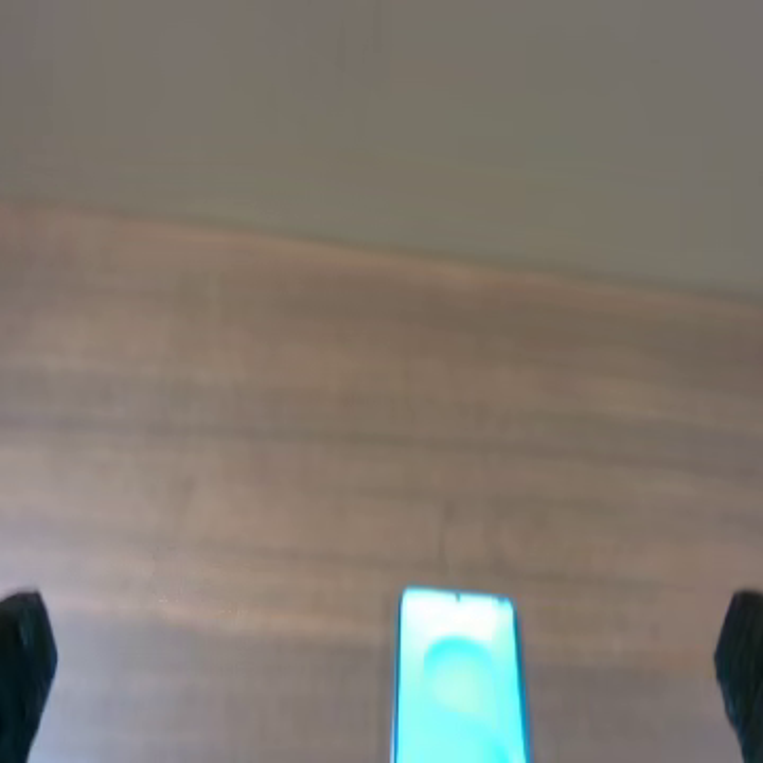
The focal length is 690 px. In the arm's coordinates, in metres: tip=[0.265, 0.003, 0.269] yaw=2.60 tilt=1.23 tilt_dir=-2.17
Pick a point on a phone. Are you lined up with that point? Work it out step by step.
Phone: pixel (458, 670)
Going straight down, the gripper lands: below the picture
Error right in the picture ≈ 0.080 m
Error up in the picture ≈ 0.104 m
Picture right, in the arm's axes = (cos(yaw), sin(yaw)) = (cos(2.60), sin(2.60)) = (-0.857, 0.516)
Picture up, in the arm's axes = (-sin(yaw), cos(yaw)) = (-0.516, -0.857)
Move = error right · picture right + error up · picture up = 0.080 · (-0.857, 0.516) + 0.104 · (-0.516, -0.857) = (-0.122, -0.048) m
Target = tip + move = (0.265, 0.003) + (-0.122, -0.048) = (0.143, -0.045) m
Length of the move = √((-0.122)² + (-0.048)²) = 0.131 m
Lined up (within 0.02 m)? 0.131 ≥ 0.02, so no
